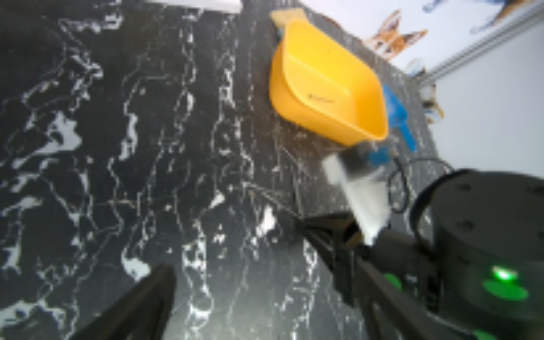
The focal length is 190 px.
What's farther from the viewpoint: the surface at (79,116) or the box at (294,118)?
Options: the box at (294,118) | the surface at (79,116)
the box at (294,118)
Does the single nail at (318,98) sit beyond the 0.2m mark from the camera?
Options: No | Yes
Yes
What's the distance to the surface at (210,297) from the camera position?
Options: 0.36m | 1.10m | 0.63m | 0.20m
0.20m
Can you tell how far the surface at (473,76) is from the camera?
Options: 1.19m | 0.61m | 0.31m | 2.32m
0.61m
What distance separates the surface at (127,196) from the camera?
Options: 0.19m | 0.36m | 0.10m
0.19m
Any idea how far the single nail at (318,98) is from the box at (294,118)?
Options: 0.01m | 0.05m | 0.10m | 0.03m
0.10m
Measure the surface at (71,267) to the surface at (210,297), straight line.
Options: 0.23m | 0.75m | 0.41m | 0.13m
0.13m
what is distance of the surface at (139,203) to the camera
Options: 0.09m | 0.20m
0.20m
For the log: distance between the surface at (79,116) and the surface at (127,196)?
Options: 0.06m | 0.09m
0.09m
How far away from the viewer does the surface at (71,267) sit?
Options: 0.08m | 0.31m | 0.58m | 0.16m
0.16m
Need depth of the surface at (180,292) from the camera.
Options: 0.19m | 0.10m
0.19m
